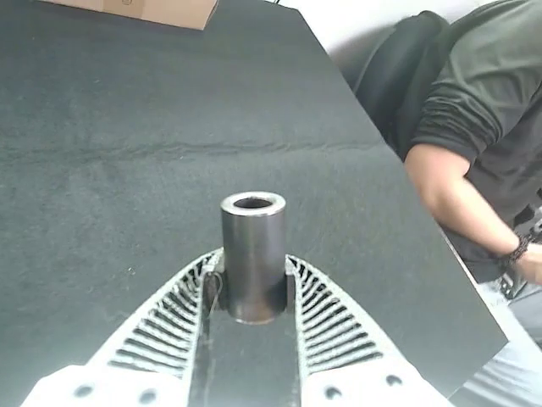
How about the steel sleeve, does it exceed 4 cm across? Nope
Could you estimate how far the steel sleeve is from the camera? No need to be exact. Roughly 12 cm from the viewpoint.
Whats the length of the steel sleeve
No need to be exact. Around 4 cm, longest side.
